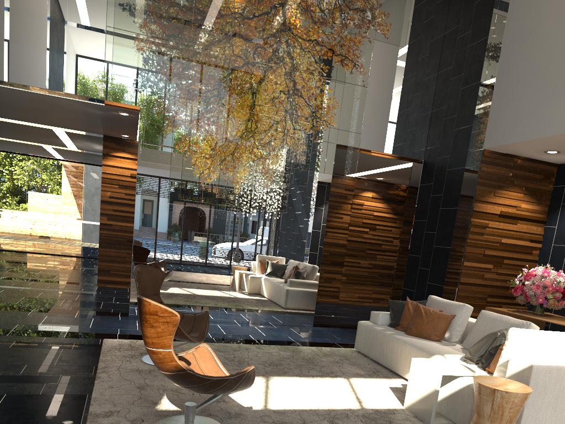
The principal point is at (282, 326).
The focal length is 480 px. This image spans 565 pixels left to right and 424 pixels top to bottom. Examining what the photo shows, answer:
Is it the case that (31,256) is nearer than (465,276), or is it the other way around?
(465,276)

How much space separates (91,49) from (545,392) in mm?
6308

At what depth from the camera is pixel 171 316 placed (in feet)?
9.04

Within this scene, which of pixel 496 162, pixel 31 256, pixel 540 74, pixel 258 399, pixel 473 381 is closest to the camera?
pixel 473 381

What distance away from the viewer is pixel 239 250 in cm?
700

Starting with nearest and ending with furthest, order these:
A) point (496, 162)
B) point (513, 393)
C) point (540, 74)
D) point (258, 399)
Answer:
point (513, 393), point (258, 399), point (540, 74), point (496, 162)

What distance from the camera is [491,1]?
6309 millimetres

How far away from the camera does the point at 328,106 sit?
6.02 metres

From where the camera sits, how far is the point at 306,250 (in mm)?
7316

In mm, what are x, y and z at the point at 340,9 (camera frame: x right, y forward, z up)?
(704, 5812, 3873)

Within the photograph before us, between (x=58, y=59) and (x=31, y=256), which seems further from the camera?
(x=31, y=256)

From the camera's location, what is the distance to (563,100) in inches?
203

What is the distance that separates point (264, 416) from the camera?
3.64 meters

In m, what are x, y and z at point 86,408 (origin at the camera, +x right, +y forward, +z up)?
(-1.41, 3.42, -0.59)

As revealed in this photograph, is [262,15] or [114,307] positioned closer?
[262,15]

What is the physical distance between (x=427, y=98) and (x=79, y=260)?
10.5 metres

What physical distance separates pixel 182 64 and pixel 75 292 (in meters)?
4.42

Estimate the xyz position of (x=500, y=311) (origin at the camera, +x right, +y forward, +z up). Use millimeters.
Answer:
(3000, 6541, 202)

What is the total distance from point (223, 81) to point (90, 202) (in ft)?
33.9

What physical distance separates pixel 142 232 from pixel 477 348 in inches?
180

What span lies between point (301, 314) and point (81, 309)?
3.27 m

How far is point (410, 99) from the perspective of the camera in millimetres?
7305

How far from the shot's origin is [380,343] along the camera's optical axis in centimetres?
557
